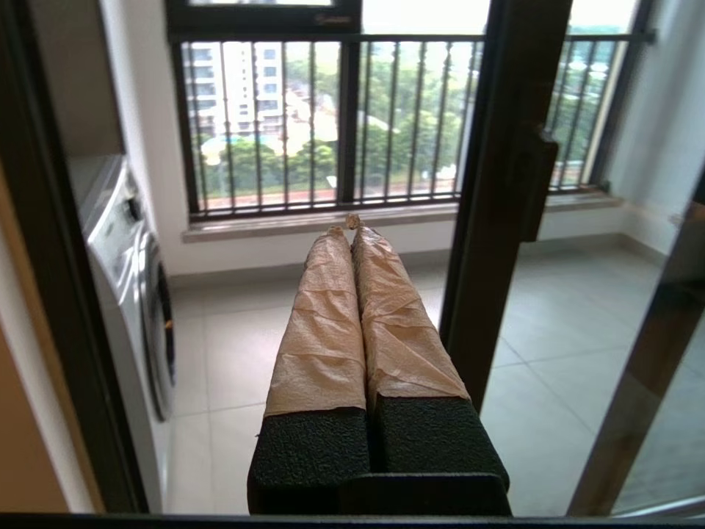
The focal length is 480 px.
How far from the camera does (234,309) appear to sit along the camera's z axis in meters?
2.12

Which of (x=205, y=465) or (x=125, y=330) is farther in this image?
(x=205, y=465)

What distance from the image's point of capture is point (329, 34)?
2.02 meters

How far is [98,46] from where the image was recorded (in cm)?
115.9

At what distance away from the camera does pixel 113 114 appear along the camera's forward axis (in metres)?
1.24

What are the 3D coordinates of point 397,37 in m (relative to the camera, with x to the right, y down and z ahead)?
(0.197, -0.988, 2.113)

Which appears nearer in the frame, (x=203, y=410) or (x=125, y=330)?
(x=125, y=330)

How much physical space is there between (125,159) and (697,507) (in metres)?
1.71

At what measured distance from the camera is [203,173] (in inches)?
83.27

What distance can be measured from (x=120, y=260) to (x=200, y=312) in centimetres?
119.5

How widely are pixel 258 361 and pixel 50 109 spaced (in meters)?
1.50

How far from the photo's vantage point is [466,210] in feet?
2.03

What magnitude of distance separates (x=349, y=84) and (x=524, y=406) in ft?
4.90

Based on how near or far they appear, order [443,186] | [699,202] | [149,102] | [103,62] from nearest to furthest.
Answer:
[699,202] < [103,62] < [149,102] < [443,186]

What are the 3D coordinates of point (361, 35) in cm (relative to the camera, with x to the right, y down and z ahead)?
(4.0, -97.9, 206.2)

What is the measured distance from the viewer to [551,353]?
1.98m

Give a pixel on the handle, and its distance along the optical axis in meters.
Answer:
[534, 184], 0.563 meters

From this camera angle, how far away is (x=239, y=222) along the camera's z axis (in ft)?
7.29
